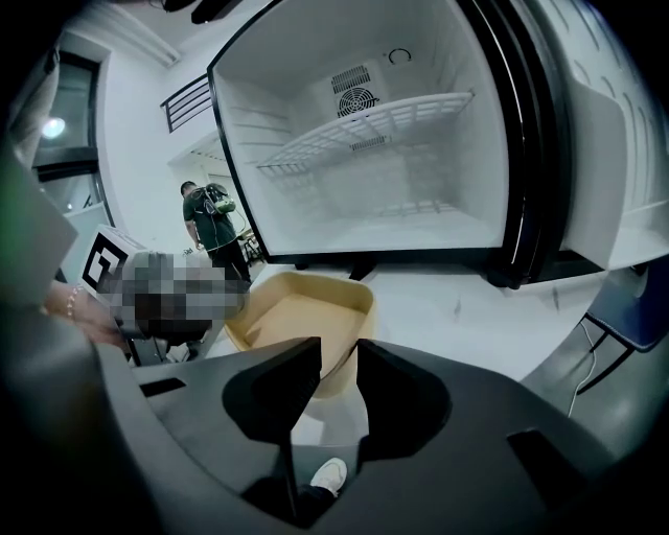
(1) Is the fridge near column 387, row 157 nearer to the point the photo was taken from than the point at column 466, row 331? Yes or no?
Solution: No
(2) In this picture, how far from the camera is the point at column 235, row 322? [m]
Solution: 0.174 m
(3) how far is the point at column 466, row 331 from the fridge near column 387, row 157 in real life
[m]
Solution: 0.357 m
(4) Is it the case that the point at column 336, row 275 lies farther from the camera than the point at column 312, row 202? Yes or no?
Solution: No
